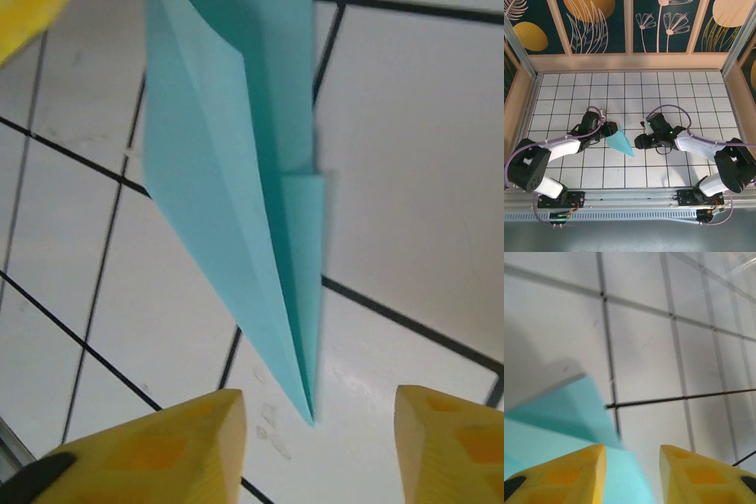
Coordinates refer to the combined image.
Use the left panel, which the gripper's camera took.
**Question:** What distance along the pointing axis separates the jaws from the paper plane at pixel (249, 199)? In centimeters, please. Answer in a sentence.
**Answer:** Depth-wise, along the approach, the paper plane at pixel (249, 199) lies in front of the fingers by 10.0 centimeters.

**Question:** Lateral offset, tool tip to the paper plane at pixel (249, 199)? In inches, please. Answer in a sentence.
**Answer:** Compared with the fingertips, the paper plane at pixel (249, 199) sits off to the side by 1.1 inches to the left.

